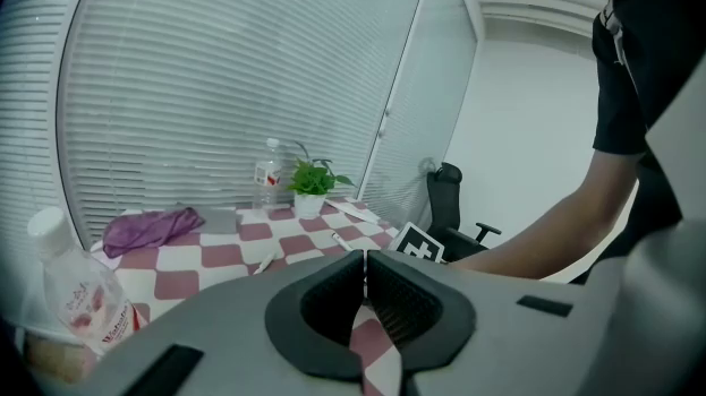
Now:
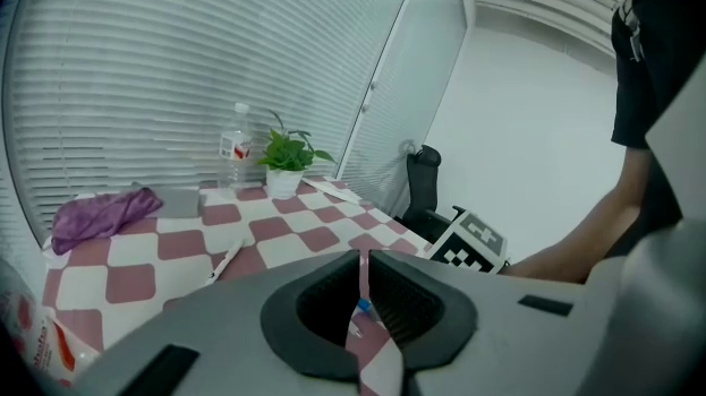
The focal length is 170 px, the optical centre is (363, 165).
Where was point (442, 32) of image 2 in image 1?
[452, 51]
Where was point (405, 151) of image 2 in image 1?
[425, 169]
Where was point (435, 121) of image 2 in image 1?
[454, 138]
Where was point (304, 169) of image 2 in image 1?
[327, 192]
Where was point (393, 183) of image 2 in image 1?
[415, 202]
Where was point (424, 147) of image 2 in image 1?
[444, 165]
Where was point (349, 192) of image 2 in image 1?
[368, 213]
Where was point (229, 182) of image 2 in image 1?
[262, 204]
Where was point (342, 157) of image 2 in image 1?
[362, 181]
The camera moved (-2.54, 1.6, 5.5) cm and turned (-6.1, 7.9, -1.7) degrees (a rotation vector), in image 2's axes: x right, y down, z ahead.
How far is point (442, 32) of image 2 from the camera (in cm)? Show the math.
Same point in image 1: (452, 51)
Lens distortion: too large to triangulate
Depth ≈ 104.0 cm
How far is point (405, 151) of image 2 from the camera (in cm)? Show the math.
Same point in image 1: (425, 169)
Lens distortion: small
Corrected for the turn = (425, 169) rotated by (6.1, -7.9, 1.7) degrees = (400, 152)
Parallax in x = 400 - 405 = -5 px, too small to triangulate
Depth ≈ 141.5 cm
